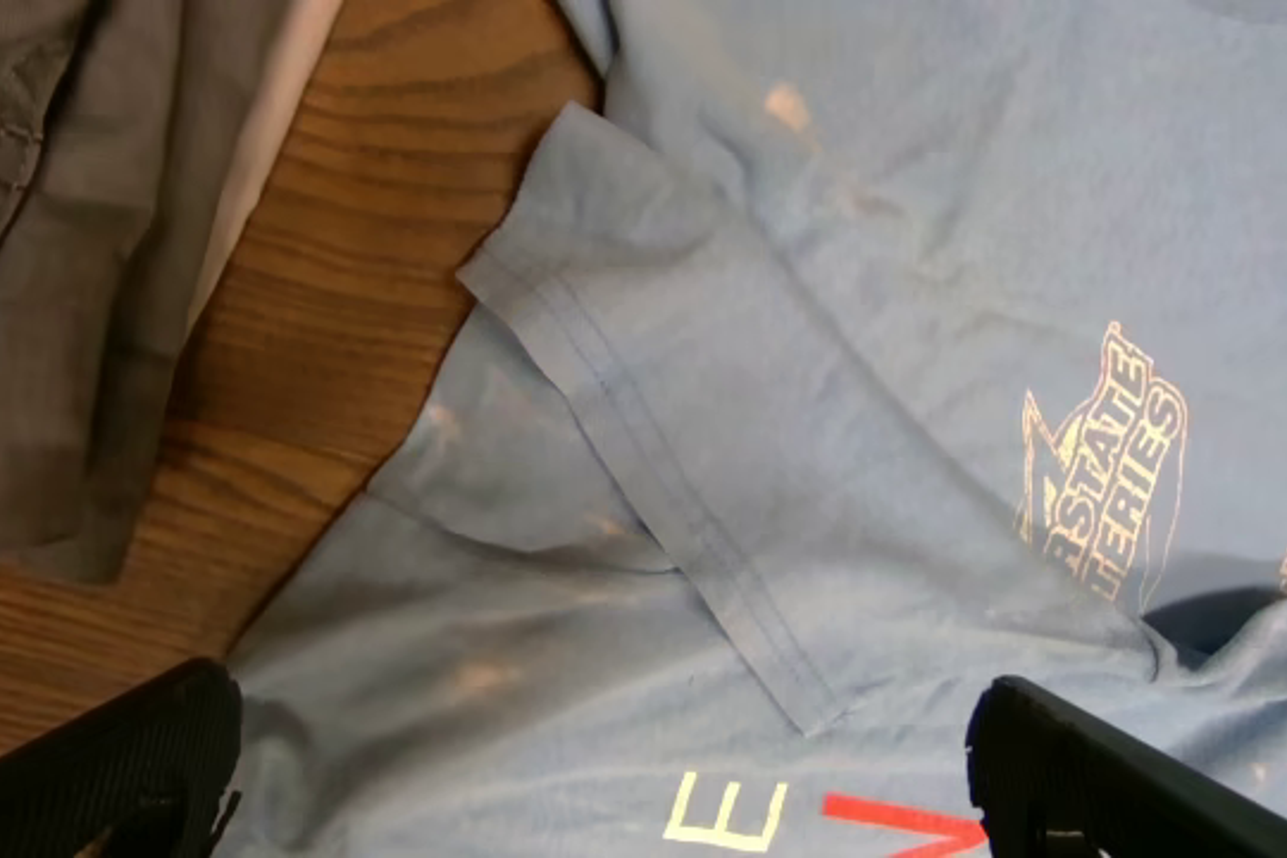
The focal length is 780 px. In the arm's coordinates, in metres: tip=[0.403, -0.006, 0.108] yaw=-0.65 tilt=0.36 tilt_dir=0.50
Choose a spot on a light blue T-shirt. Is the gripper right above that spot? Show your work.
Light blue T-shirt: at (890, 432)
Where the gripper would land: (543, 501)
Error right in the picture ≈ 0.097 m
Error up in the picture ≈ 0.017 m
Picture right, in the arm's axes = (cos(yaw), sin(yaw)) = (cos(-0.65), sin(-0.65)) = (0.796, -0.605)
Picture up, in the arm's axes = (-sin(yaw), cos(yaw)) = (0.605, 0.796)
Move = error right × picture right + error up × picture up = 0.097 × (0.796, -0.605) + 0.017 × (0.605, 0.796) = (0.087, -0.045) m
Goal = tip + move = (0.403, -0.006) + (0.087, -0.045) = (0.490, -0.051) m
Length of the move = √(0.087² + (-0.045)²) = 0.098 m
Lined up (within 0.02 m)? 0.098 ≥ 0.02, so no
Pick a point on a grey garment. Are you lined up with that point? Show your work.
Grey garment: at (22, 475)
Where the gripper would land: (543, 501)
Error right in the picture ≈ -0.093 m
Error up in the picture ≈ 0.020 m
Picture right, in the arm's axes = (cos(yaw), sin(yaw)) = (cos(-0.65), sin(-0.65)) = (0.796, -0.605)
Picture up, in the arm's axes = (-sin(yaw), cos(yaw)) = (0.605, 0.796)
Move = error right × picture right + error up × picture up = -0.093 × (0.796, -0.605) + 0.020 × (0.605, 0.796) = (-0.062, 0.072) m
Goal = tip + move = (0.403, -0.006) + (-0.062, 0.072) = (0.341, 0.066) m
Length of the move = √((-0.062)² + 0.072²) = 0.095 m
Lined up (within 0.02 m)? 0.095 ≥ 0.02, so no
